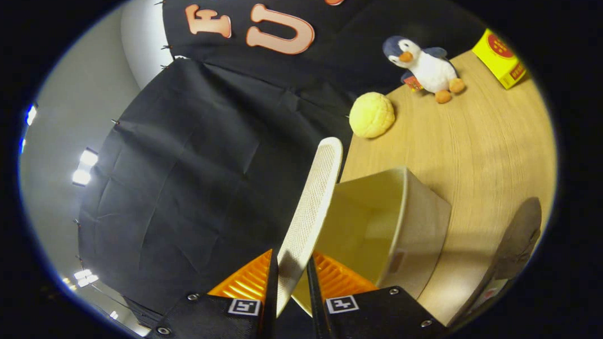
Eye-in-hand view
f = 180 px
Question: What distance is the small square black-and-white marker tag near [244, 306] from the camera at in millimetres? Tell me briefly.
Answer: Around 56 mm.

Question: I'm wondering how far the small square black-and-white marker tag near [244, 306] is from the point at [206, 85]. (in millimetres) Answer in a sentence.
Answer: It comes to 1206 mm.

Question: Is the point at [363, 139] set back farther from the camera than the point at [369, 106]?
Answer: yep

Question: Which sits further from the lens, the point at [435, 211] or the point at [269, 195]? Tell me briefly.
Answer: The point at [269, 195], by depth.

Question: The point at [206, 85] is how far from the camera in millimetres? Answer in a sentence.
Answer: I'd say 905 mm.

Question: Looking at this photo, is the point at [194, 147] or the point at [289, 154] farther from where the picture was taken? Tell me briefly.
Answer: The point at [289, 154], by depth.

